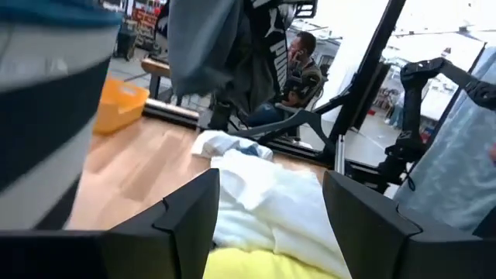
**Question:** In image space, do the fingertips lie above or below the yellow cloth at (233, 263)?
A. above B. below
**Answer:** A. above

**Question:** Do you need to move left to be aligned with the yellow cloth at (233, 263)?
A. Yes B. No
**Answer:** A. Yes

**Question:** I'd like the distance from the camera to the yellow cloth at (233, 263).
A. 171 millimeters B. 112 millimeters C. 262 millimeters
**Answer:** C. 262 millimeters

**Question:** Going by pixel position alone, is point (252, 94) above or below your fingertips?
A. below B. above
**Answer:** B. above

